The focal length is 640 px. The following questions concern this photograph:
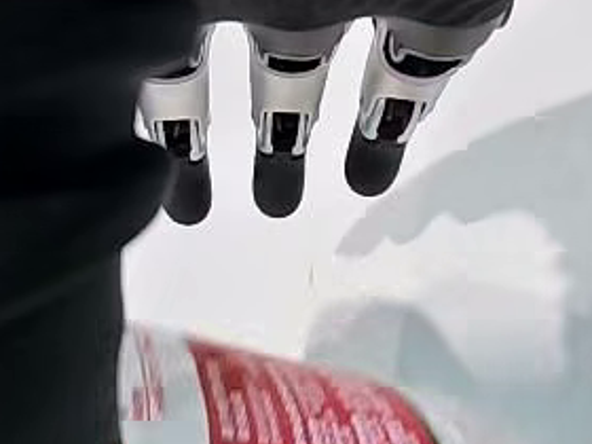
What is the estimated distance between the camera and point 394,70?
4.97 inches

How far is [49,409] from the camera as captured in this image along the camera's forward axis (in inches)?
2.28

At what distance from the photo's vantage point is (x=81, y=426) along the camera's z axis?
0.062m

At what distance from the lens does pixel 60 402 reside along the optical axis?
0.192 ft

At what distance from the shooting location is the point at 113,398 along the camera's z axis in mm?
67
